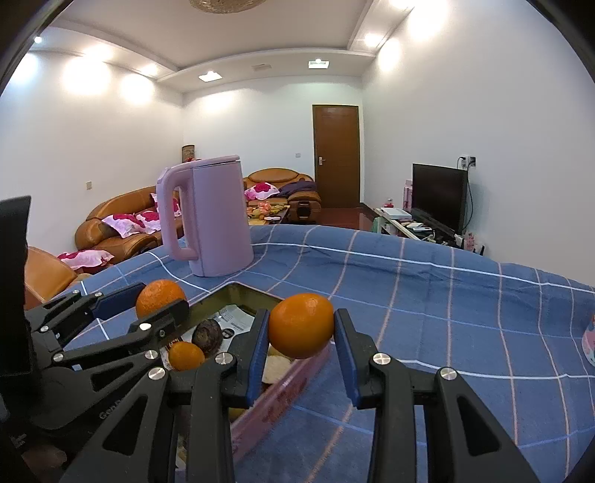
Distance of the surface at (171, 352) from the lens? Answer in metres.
0.188
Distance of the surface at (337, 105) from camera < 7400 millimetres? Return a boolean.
True
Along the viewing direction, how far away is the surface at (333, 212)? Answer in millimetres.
4040
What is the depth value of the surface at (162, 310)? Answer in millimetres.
129
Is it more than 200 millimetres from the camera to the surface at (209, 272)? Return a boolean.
True
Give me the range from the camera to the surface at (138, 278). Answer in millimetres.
362
